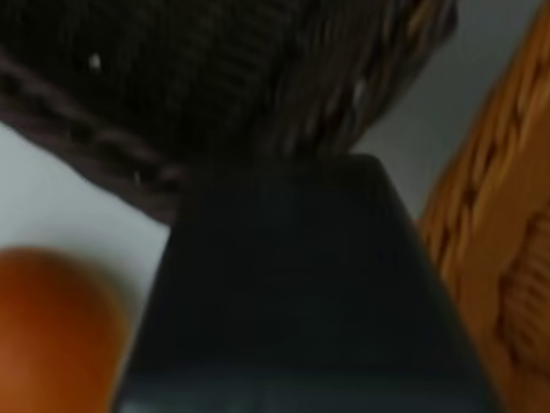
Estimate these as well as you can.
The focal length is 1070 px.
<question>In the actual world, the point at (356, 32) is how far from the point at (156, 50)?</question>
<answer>About 9.2 cm apart.</answer>
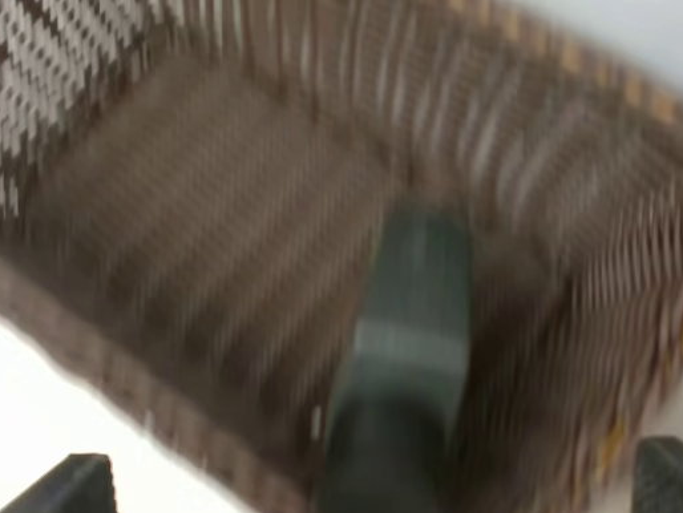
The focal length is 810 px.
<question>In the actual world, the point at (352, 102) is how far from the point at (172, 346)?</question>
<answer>About 13.5 cm apart.</answer>
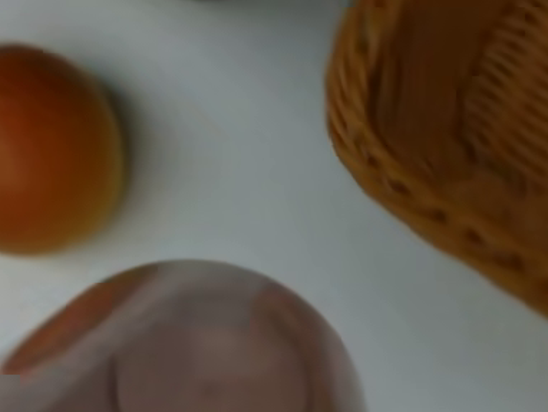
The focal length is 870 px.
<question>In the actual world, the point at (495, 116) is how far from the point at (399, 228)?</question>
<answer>About 5.7 cm apart.</answer>
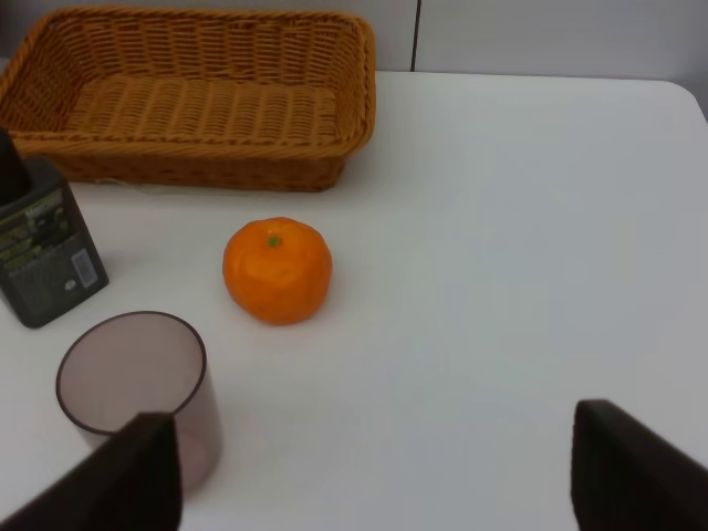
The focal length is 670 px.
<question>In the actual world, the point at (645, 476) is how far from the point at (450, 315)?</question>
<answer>About 37.9 cm apart.</answer>
